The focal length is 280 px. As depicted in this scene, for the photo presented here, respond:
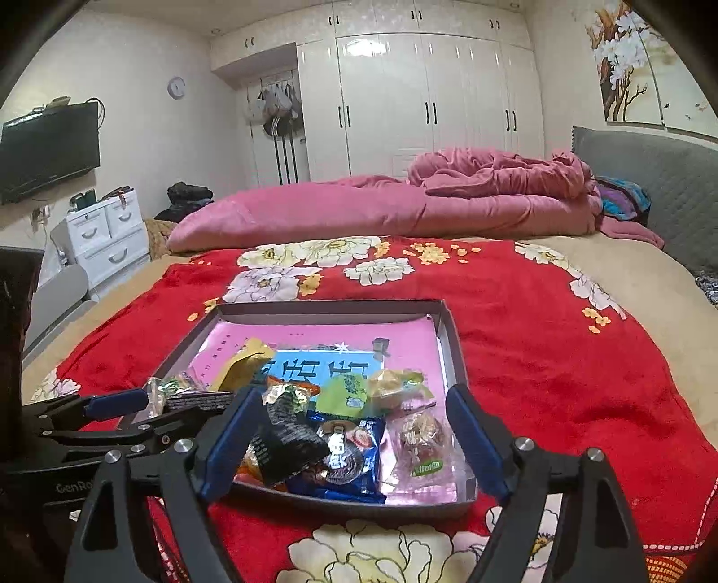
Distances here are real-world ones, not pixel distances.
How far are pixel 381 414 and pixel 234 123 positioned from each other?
3.57 metres

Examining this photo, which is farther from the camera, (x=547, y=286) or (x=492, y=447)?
(x=547, y=286)

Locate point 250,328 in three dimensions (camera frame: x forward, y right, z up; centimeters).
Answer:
(34.0, -13.7, -1.8)

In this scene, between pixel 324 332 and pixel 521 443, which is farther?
pixel 324 332

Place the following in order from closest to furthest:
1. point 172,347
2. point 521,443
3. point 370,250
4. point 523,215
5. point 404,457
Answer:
point 521,443 → point 404,457 → point 172,347 → point 370,250 → point 523,215

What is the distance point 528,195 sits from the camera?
629mm

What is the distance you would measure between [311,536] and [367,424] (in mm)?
90

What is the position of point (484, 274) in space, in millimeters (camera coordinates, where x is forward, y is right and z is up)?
(377, 191, 59)

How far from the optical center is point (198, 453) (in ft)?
0.22

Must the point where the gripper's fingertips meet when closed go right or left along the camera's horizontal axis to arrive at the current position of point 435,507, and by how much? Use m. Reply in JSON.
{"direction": "right", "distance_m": 0.044}

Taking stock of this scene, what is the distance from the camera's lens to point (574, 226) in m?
0.66

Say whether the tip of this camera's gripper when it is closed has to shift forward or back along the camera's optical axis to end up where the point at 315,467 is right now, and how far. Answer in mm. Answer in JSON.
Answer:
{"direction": "forward", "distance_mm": 25}

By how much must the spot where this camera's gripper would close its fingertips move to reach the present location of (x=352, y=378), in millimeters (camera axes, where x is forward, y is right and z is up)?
(100, -4, -18)

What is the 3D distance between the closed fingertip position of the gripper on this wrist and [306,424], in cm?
5.9

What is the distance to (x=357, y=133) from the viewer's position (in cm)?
214.3

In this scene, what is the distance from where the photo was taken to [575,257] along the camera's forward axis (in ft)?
1.60

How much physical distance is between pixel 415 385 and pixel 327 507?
0.379 feet

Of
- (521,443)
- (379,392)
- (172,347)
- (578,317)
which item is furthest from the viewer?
(172,347)

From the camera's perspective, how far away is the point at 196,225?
0.71 meters

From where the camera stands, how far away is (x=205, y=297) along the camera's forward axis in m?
0.42

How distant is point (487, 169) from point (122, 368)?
92.3cm

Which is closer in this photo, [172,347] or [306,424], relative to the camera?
[306,424]

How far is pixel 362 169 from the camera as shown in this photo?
2322 millimetres

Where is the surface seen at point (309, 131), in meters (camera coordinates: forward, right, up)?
(2.164, -0.442, 1.734)

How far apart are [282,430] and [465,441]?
11.0cm

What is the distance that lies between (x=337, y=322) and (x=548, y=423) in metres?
0.25

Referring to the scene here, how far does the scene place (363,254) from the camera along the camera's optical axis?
0.49 meters
